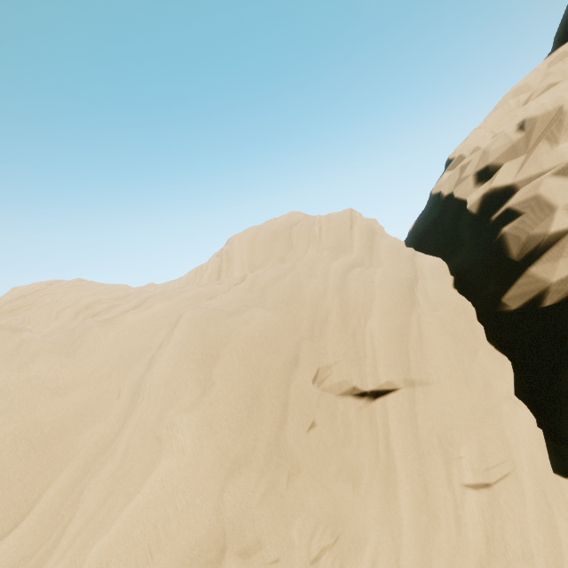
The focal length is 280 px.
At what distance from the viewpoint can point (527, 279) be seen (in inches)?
369

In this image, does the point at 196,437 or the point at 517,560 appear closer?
the point at 196,437

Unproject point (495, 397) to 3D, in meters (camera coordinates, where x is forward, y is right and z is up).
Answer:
(8.30, 6.19, -3.31)

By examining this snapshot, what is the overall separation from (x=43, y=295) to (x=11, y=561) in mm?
15411

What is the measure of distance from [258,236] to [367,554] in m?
11.4

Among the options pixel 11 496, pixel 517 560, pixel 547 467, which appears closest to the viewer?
pixel 11 496

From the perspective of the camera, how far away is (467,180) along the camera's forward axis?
12.7 meters

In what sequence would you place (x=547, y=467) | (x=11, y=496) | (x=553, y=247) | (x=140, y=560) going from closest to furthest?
(x=140, y=560) < (x=11, y=496) < (x=547, y=467) < (x=553, y=247)

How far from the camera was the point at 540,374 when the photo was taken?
1052cm

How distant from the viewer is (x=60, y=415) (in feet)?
21.9

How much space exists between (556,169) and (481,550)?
11.1 meters

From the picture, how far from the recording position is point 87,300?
46.9ft

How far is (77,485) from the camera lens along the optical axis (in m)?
5.59

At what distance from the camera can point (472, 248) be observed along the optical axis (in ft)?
38.8

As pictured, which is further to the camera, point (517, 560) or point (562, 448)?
point (562, 448)

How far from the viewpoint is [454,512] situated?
23.8ft

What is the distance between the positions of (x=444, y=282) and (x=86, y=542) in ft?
42.6

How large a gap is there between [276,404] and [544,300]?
29.5ft

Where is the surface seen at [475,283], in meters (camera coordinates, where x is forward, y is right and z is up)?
(11.41, 7.69, 0.02)

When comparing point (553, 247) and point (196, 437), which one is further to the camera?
point (553, 247)

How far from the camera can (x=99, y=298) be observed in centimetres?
1457

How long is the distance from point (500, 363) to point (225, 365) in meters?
9.28

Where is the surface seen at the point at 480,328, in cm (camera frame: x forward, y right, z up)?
(1019, 705, -161)
